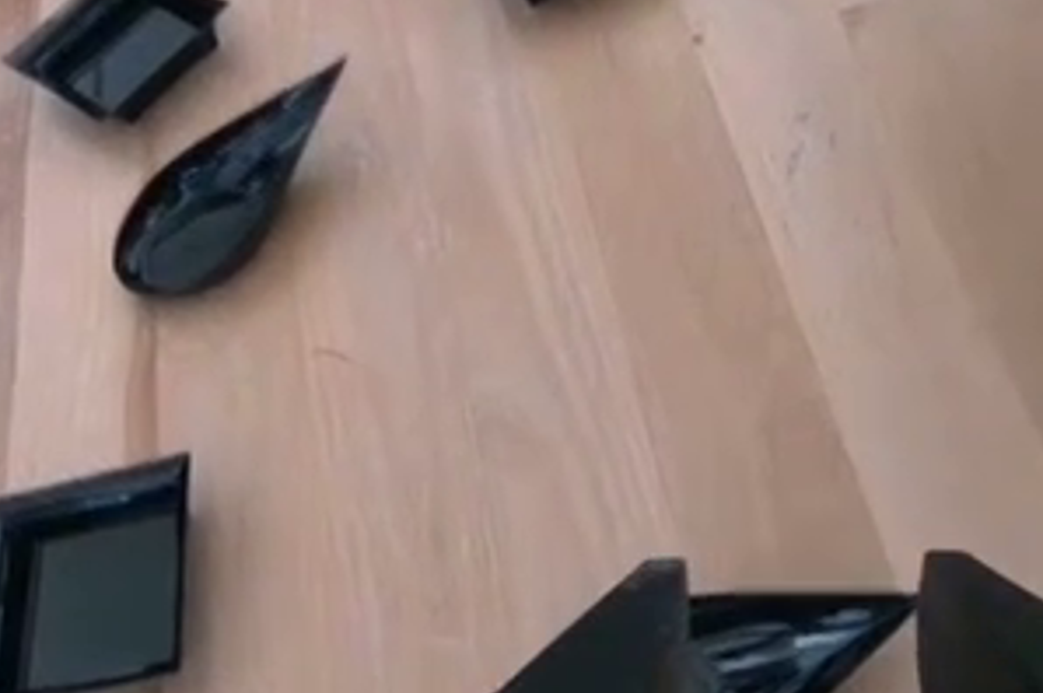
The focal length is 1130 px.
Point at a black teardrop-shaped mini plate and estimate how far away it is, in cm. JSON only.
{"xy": [201, 218], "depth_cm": 35.0}
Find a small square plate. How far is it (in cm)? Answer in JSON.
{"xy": [75, 593], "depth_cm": 30.0}
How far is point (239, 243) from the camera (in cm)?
34.7
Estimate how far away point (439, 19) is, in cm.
39.2
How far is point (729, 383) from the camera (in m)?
0.304
